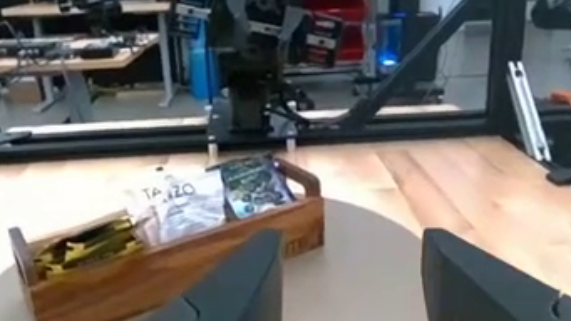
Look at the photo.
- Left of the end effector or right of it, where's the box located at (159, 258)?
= left
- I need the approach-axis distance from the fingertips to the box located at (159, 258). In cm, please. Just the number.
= 25.3
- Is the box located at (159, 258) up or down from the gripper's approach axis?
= down
